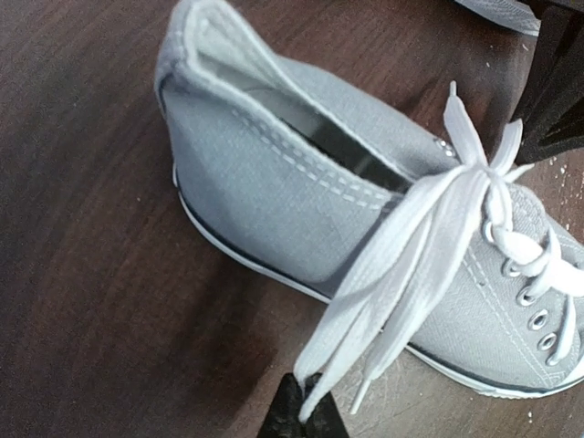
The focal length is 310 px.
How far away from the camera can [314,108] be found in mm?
73

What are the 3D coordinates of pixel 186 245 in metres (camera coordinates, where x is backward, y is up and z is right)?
(-0.115, -0.007, -0.044)

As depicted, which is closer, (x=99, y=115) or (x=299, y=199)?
(x=299, y=199)

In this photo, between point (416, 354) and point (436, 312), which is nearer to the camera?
point (436, 312)

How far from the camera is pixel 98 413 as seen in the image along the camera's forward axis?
0.327ft

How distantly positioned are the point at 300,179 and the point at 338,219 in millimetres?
13

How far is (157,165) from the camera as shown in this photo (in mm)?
116

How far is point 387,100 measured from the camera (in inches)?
5.39

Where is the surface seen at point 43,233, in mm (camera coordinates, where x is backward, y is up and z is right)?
(-103, -2, -113)

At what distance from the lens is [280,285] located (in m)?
0.12

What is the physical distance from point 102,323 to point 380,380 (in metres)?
0.12

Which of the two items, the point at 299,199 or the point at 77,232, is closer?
the point at 299,199

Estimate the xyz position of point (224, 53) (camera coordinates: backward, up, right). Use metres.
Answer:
(-0.057, 0.037, -0.016)

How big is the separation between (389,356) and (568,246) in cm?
7.0

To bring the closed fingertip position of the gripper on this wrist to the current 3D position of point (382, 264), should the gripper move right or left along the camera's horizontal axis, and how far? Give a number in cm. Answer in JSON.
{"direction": "right", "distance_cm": 1.9}

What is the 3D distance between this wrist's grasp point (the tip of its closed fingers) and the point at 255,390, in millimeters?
32

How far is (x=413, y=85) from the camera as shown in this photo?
0.463 feet

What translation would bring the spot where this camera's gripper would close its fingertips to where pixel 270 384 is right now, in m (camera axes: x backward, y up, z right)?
(-0.022, -0.011, -0.013)

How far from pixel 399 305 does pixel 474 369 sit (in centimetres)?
6.0

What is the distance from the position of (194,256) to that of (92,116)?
0.08m

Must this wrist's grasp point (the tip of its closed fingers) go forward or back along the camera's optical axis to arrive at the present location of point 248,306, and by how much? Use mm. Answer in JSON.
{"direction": "forward", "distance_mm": 24}

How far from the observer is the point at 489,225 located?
0.07 metres

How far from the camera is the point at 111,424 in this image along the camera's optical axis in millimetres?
100

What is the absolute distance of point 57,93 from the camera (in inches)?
4.27

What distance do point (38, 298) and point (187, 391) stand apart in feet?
0.26
